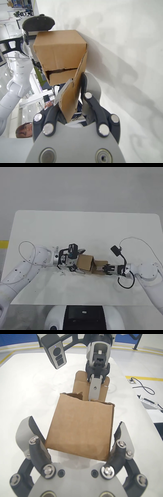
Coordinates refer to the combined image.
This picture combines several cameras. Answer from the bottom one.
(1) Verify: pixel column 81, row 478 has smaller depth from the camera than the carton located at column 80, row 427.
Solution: yes
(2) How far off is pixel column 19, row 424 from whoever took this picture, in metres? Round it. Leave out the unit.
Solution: 0.19
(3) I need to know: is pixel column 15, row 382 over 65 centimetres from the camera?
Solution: no
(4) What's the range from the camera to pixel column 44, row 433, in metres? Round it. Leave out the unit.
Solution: 0.18
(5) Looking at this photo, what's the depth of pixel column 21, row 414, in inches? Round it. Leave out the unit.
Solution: 8
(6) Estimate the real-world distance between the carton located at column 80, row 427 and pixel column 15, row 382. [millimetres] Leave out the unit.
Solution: 336
